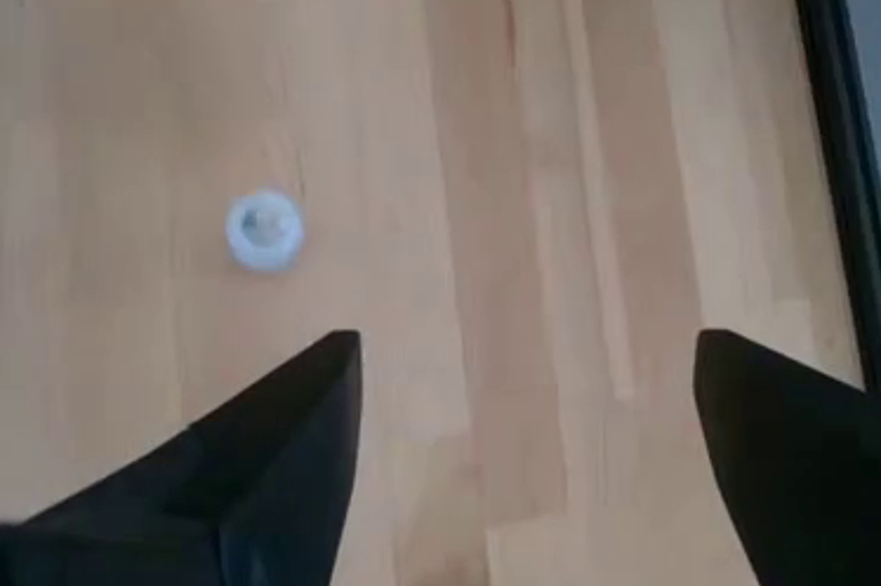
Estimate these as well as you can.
Distance, please: fingertips to the bottle.
I estimate 0.290 m.
